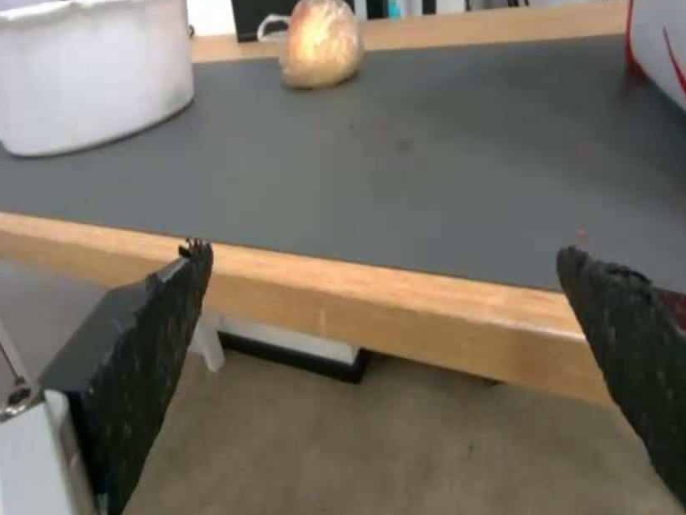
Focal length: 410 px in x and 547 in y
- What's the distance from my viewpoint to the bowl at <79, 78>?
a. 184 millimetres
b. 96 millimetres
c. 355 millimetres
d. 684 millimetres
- c.
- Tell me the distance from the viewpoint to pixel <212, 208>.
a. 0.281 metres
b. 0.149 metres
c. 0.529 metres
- a.
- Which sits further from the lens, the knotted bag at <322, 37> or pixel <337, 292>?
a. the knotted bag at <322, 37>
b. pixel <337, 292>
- a.
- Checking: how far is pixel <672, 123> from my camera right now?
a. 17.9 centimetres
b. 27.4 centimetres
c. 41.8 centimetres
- b.
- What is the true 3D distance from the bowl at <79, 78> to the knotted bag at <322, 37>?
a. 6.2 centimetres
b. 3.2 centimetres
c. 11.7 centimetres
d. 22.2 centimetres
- d.
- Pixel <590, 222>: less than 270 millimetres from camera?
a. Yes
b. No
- a.
